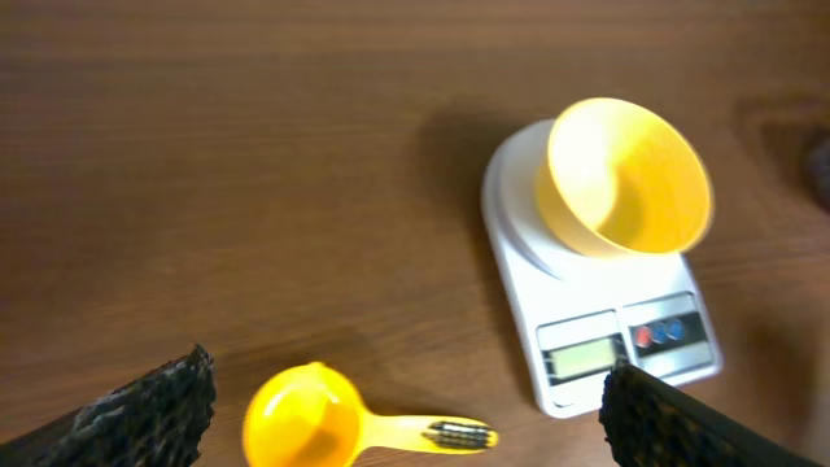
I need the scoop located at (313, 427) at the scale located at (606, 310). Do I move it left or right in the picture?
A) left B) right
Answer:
B
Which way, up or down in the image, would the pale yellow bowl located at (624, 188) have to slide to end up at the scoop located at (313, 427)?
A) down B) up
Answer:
A
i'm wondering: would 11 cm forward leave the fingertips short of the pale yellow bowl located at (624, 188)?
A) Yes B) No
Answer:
A
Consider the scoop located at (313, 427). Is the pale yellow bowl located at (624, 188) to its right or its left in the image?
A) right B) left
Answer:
A
